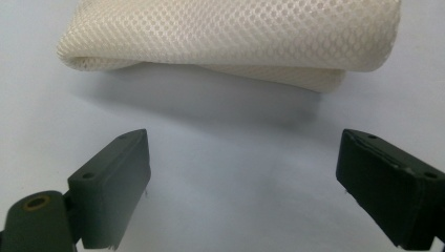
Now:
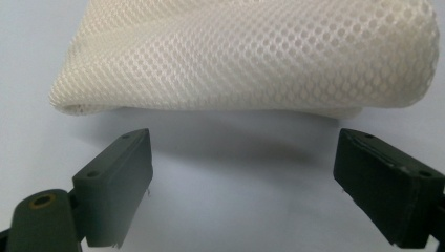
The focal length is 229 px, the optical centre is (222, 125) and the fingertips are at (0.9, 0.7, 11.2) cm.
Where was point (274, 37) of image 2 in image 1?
out of view
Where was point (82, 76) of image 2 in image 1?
[93, 27]
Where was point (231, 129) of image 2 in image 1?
[224, 96]
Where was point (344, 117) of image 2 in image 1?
[326, 91]
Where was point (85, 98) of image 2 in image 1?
[93, 48]
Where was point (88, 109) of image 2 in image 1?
[92, 65]
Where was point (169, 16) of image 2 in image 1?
out of view
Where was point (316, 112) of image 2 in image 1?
[301, 85]
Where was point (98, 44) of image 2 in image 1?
[109, 1]
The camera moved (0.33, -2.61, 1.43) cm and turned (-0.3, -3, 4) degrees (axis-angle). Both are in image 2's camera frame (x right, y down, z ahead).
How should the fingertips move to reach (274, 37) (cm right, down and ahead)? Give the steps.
Match in image 1: out of view, so can't triangulate
Depth by eye ~ 9.4 cm
Right of the camera = (x - centre x) * depth / focal length = (274 - 222) * 9.4 / 229 = 2.1 cm
Down from the camera = (y - centre y) * depth / focal length = (37 - 125) * 9.4 / 229 = -3.6 cm
From the fingertips = (right, down, depth) - fingertips = (2.1, -3.6, 9.4) - (0.9, 0.7, 11.2) = (1.2, -4.3, -1.8) cm
Between the fingers? no
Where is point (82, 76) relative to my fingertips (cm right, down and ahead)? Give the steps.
Match in image 1: (93, 27)
Lens distortion: small
Without the rotation = (93, 27) rotated by (0.3, 3, -4) degrees = (102, 37)
Disparity in y = 37 - 76 = -39 px
Pixels from centre = 37 - 125 = -88 px
Depth = (focal length * move down - pixels from centre * move ahead) / disparity = (229 * (-2.61) - (-88) * 1.43) / (-39) = (-597.69 - (-125.84)) / (-39) = -471.85 / (-39) = 12.1 cm
Right of the camera = (x - centre x) * depth / focal length = (82 - 222) * 12.1 / 229 = -7.4 cm
Down from the camera = (y - centre y) * depth / focal length = (76 - 125) * 12.1 / 229 = -2.6 cm
From the fingertips = (right, down, depth) - fingertips = (-7.4, -2.6, 12.1) - (0.9, 0.7, 11.2) = (-8.3, -3.3, 0.9) cm
Between the fingers? no
